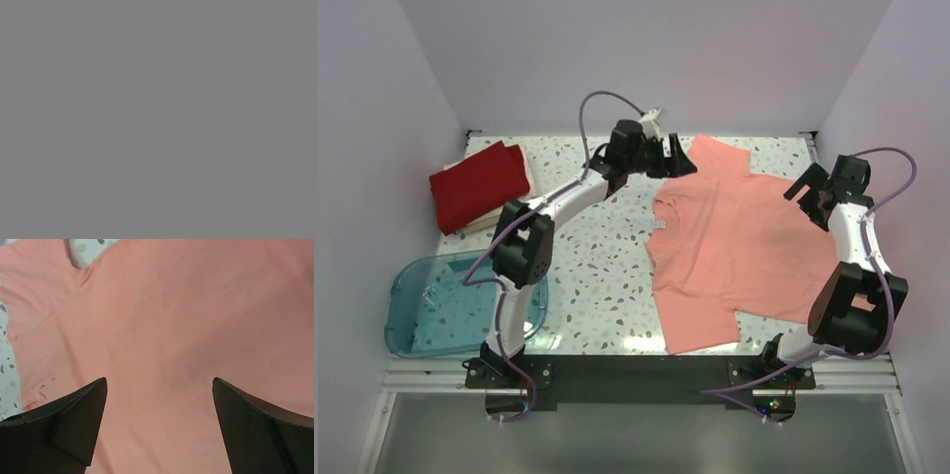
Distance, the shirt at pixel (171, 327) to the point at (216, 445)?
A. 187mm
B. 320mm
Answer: A
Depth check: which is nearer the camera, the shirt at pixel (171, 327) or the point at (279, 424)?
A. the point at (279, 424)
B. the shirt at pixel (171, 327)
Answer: A
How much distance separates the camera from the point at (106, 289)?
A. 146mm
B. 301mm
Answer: B
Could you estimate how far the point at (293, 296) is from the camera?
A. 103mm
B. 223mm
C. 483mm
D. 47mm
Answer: B
